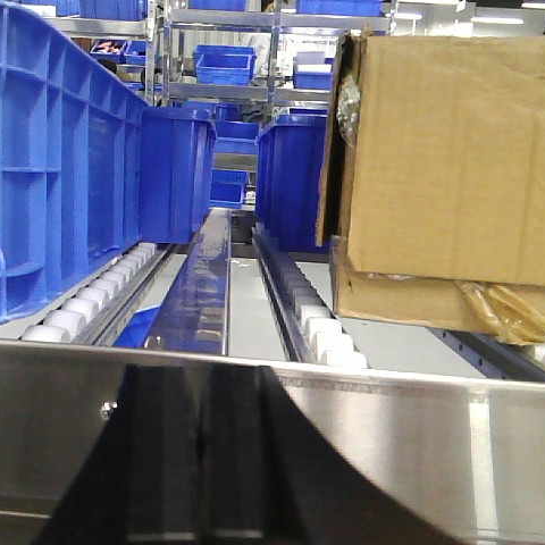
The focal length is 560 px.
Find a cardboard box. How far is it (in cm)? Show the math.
Pixel: (443, 195)
Edges: (438, 38), (438, 326)
Size in pixels = 326 - 38 = 288 px
Actual size: about 18.8 cm
Distance = focal length * actual size / size in pixels = 560 * 18.8 / 288 = 36.6 cm
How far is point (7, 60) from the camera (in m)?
0.275
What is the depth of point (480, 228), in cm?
35.9
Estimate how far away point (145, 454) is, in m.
0.083
